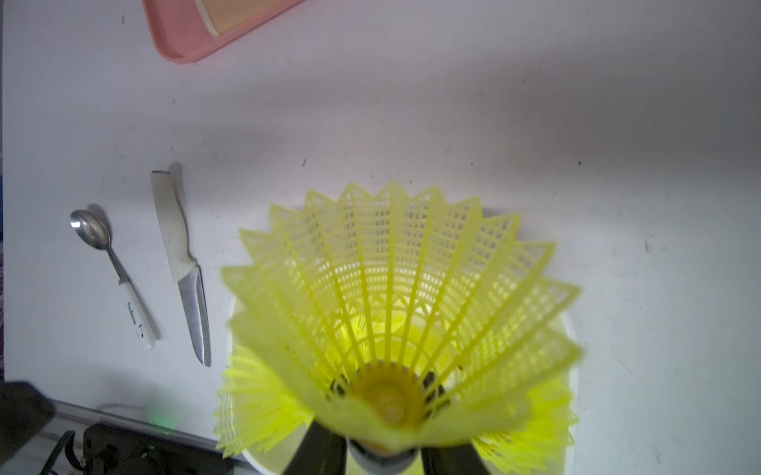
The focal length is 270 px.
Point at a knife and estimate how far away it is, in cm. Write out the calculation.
Position in the image: (186, 271)
Edge pixels: (156, 171), (210, 356)
Apparent span = sqrt((210 - 156)**2 + (356 - 171)**2) = 193 px
Actual span ~ 19.2 cm
Distance = focal length * actual span / apparent span = 270 * 19.2 / 193 = 26.9 cm
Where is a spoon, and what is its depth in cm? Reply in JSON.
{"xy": [91, 228], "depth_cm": 30.2}
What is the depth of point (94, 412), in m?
0.326
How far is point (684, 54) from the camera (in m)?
0.196
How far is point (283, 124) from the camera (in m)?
0.262
